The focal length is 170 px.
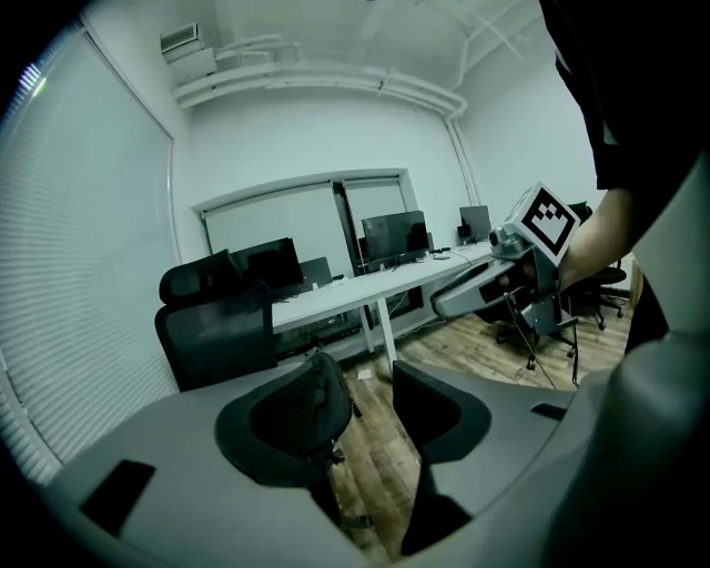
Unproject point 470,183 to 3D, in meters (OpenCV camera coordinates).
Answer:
(1.794, -1.485, 2.077)

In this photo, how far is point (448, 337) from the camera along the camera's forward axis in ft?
5.329

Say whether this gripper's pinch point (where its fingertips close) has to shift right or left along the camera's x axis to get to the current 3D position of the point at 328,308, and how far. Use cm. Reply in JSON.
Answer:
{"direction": "left", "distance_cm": 15.5}

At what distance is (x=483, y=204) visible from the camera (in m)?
2.144

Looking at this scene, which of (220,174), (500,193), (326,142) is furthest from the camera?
(500,193)

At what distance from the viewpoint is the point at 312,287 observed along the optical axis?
1.531 meters

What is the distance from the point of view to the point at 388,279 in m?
1.292

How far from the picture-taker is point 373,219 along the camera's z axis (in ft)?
4.731

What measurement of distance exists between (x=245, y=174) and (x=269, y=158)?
284mm

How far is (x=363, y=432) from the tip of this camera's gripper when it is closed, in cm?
125.6

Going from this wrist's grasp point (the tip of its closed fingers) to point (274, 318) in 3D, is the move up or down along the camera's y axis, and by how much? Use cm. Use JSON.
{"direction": "down", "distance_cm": 17.9}

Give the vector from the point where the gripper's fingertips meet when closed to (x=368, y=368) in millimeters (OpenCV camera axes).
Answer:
(133, 827, 1428)

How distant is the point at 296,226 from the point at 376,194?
1052mm

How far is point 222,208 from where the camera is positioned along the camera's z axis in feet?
4.589

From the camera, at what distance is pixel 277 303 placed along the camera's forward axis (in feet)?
4.342

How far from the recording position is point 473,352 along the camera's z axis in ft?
4.250

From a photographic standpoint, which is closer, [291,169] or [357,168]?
[291,169]

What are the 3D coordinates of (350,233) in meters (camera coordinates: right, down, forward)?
(-0.053, -0.537, 1.907)

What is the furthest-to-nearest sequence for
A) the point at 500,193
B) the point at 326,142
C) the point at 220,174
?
1. the point at 500,193
2. the point at 326,142
3. the point at 220,174

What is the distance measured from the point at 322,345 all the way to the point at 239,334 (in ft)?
5.144

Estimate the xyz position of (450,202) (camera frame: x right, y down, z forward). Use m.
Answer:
(1.371, -1.102, 2.079)

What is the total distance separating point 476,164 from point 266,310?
330.0cm

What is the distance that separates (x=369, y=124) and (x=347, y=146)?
508 millimetres

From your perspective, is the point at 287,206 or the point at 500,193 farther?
the point at 500,193

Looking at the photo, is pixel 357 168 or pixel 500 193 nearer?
pixel 357 168

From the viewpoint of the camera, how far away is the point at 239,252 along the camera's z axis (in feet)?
3.806

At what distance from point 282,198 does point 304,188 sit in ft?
0.859
